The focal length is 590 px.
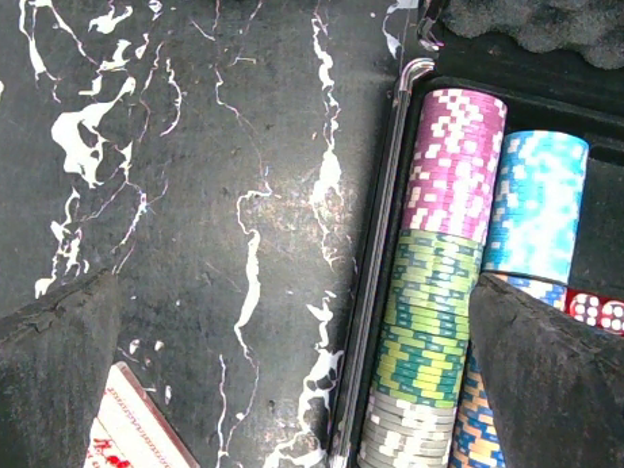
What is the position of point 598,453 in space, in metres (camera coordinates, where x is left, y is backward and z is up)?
(-0.042, -0.087, -0.032)

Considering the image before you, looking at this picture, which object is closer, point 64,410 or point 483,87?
point 64,410

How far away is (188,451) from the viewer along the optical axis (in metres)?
0.284

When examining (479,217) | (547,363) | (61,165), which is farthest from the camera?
(61,165)

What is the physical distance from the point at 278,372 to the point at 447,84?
0.161m

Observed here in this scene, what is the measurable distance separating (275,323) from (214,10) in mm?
164

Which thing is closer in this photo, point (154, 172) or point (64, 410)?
point (64, 410)

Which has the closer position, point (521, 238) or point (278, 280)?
point (521, 238)

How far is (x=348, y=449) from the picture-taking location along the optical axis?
26.3cm

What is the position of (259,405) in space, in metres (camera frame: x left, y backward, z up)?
(0.026, -0.292, -0.084)

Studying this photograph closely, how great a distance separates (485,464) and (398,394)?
0.050 meters

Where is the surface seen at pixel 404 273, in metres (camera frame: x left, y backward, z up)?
(-0.041, -0.264, -0.018)

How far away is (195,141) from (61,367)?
7.71 inches

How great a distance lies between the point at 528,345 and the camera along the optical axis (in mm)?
112

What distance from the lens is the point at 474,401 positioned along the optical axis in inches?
10.54

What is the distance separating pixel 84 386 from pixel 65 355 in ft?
0.044

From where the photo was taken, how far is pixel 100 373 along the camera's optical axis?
13.5 cm

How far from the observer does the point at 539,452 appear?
4.23 inches

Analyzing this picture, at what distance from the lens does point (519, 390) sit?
11.7 centimetres

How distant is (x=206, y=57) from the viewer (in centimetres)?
29.7

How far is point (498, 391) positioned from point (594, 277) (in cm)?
21.1

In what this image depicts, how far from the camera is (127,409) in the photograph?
266mm

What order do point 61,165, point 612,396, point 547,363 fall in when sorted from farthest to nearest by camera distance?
point 61,165
point 547,363
point 612,396
